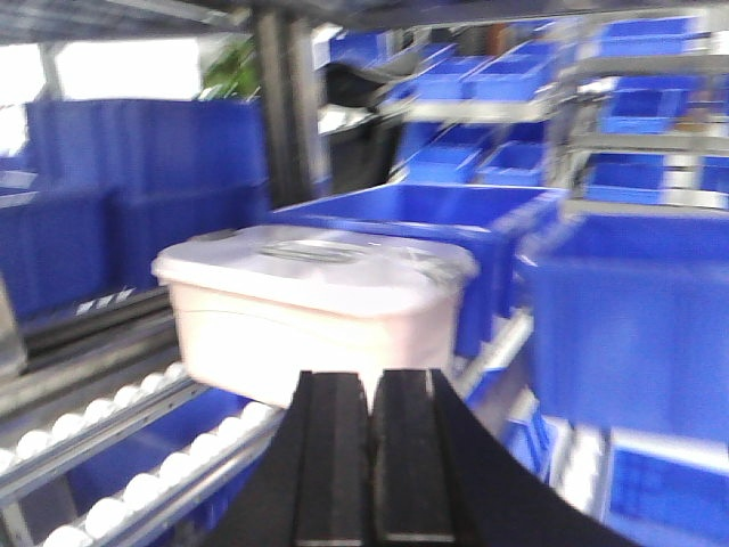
pixel (x=248, y=148) distance from lens ... 110.2 cm
pixel (x=655, y=370) camera range ... 50.3 cm
range pixel (x=98, y=284) to pixel (x=377, y=503) ... 97.9 cm
camera depth of pixel (x=377, y=503) ... 8.1 cm
pixel (x=214, y=277) distance from viewpoint ... 54.8 cm
nearer the camera, pixel (x=589, y=366) or pixel (x=254, y=475) ... Pixel (x=254, y=475)
distance from camera to pixel (x=98, y=284) ... 95.1 cm
